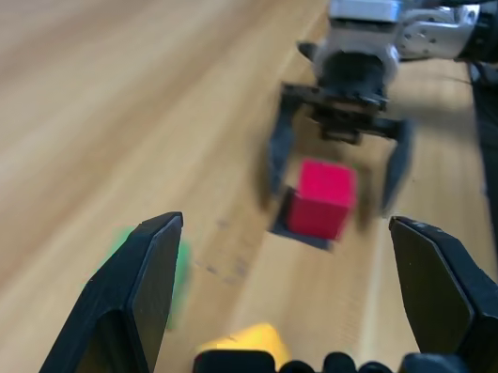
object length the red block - 55 mm
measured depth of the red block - 254 mm
